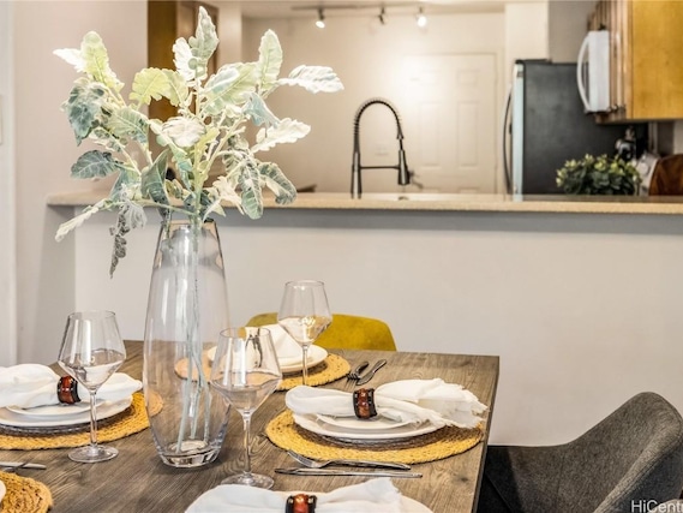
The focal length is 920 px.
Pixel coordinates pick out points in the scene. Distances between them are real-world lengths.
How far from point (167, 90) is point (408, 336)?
6.85ft

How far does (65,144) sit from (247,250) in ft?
2.66

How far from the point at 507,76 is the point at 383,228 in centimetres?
386

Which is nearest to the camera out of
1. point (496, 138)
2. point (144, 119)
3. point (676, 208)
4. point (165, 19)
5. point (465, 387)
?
point (144, 119)

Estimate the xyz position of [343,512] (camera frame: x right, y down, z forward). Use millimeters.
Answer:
(3, 295, 1060)

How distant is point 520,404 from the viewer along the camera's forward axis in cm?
319

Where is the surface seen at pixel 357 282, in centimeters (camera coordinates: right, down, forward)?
(6, 9, 328)

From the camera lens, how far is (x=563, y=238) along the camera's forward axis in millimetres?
3118

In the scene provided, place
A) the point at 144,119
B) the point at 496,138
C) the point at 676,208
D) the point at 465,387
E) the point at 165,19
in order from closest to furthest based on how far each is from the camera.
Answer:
the point at 144,119 < the point at 465,387 < the point at 676,208 < the point at 165,19 < the point at 496,138

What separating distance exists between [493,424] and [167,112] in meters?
2.43

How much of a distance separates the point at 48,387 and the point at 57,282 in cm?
188

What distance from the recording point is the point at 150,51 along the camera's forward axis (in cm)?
486

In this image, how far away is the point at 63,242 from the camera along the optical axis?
3409 mm

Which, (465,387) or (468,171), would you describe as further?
(468,171)

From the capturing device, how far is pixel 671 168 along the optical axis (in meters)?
3.49

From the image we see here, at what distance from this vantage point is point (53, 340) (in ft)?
11.2

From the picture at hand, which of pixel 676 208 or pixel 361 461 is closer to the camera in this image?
pixel 361 461

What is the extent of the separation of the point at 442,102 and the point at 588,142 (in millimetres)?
2117

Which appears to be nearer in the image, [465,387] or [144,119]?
[144,119]

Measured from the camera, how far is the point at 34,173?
3.28 metres

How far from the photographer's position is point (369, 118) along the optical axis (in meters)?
7.40

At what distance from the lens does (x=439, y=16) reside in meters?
7.15

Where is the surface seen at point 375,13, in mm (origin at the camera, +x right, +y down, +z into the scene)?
(261, -1884, 7143)
